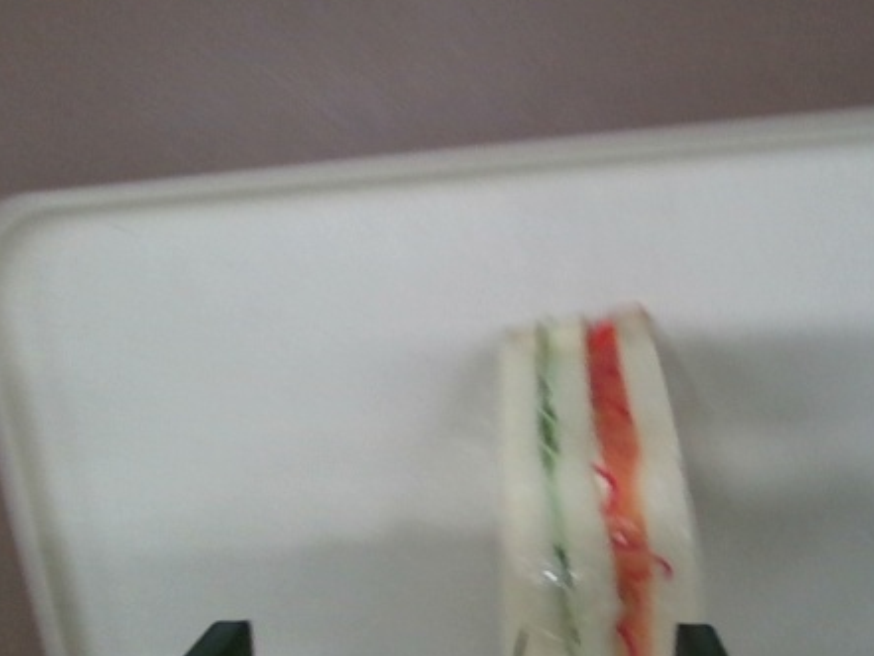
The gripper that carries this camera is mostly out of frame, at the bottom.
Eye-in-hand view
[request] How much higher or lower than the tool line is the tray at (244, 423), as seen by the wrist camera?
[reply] up 25 mm
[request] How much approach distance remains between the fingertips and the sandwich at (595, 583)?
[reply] approx. 36 mm
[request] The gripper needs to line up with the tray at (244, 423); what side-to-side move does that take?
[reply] left 84 mm
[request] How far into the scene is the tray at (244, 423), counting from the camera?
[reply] approx. 265 mm
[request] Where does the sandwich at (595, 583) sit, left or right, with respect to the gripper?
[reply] right
